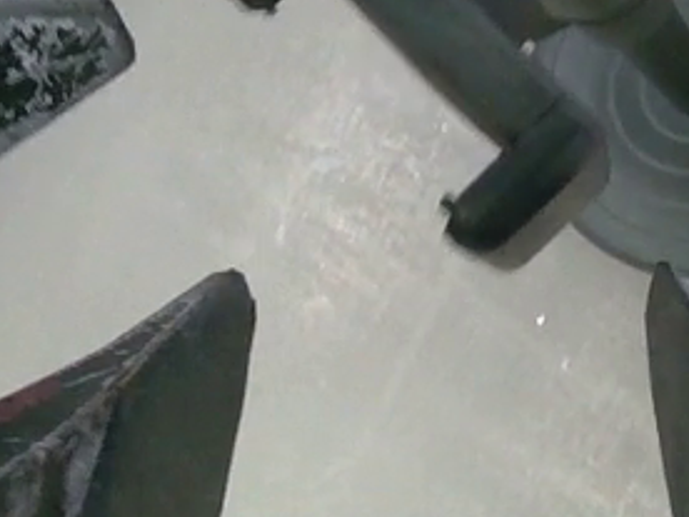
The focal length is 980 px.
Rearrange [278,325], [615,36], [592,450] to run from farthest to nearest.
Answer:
[278,325]
[592,450]
[615,36]

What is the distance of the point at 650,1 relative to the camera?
0.557 feet

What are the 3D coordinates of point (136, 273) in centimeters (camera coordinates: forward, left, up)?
(39.5, 7.9, -0.5)

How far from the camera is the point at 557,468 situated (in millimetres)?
311

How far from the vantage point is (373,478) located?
13.47 inches

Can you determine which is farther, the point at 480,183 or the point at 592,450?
the point at 592,450

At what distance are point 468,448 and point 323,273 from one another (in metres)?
0.080

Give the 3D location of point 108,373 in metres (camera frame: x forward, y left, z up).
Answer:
(0.107, 0.024, -0.012)

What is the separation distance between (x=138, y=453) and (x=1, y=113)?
4.4 cm

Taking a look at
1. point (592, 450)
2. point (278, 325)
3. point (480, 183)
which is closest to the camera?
point (480, 183)

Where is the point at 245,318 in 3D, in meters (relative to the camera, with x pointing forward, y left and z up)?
(0.150, 0.014, -0.009)

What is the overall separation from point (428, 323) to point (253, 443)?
8.1cm

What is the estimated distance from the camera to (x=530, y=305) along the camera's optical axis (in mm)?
317

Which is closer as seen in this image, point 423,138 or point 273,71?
point 423,138

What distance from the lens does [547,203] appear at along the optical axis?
12.5 cm

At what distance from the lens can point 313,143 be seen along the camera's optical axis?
358 millimetres

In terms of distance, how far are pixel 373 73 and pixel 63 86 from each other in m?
0.234

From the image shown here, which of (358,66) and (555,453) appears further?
(358,66)

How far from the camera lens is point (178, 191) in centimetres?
38.7

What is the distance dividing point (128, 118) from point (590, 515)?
0.760 ft

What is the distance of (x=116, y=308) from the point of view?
0.399 meters

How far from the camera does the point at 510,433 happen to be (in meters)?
0.319

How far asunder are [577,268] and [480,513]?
8.5 cm
